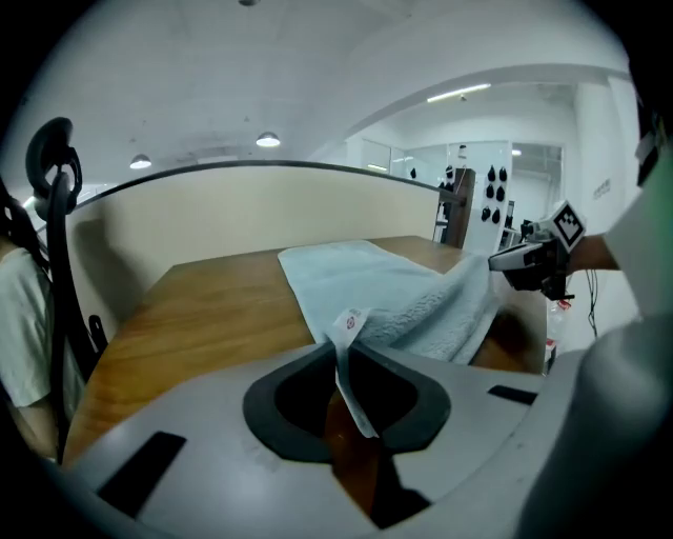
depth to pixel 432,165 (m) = 2.88
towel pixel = 400,296
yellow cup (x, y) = not in this picture
